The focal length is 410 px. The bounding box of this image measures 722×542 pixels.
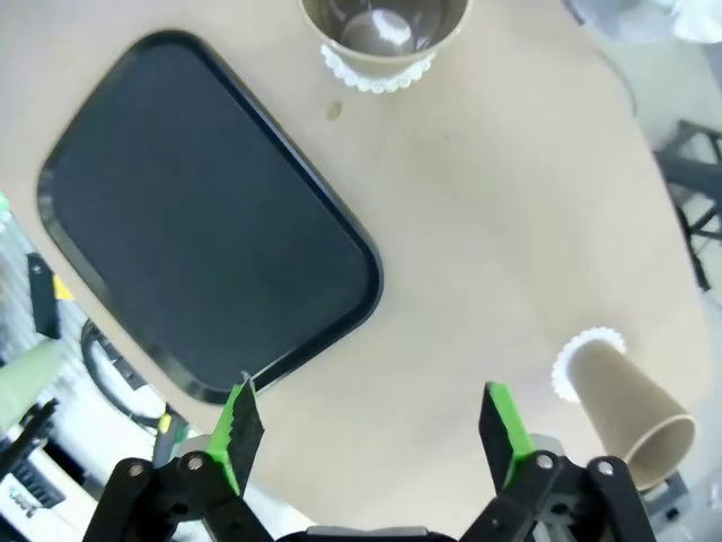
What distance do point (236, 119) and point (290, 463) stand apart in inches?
15.48

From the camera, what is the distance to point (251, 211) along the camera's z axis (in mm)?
353

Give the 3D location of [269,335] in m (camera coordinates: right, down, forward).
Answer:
(-0.097, 0.053, 0.396)

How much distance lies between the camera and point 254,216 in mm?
354

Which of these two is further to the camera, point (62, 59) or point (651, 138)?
point (651, 138)

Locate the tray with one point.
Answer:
(204, 216)

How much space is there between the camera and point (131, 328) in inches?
15.46

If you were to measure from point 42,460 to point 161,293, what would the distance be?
0.678 metres

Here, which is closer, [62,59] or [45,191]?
[62,59]

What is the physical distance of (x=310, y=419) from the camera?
441 millimetres

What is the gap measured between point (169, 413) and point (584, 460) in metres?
0.628

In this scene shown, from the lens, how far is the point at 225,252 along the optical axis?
0.367 m

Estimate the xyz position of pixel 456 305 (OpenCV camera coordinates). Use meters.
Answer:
(0.086, 0.022, 0.388)

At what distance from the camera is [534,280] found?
0.378m

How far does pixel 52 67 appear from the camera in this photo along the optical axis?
0.973ft

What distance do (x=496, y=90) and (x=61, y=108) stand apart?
431 mm

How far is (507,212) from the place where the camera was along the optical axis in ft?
1.166

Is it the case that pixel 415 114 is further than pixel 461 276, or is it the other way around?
pixel 461 276
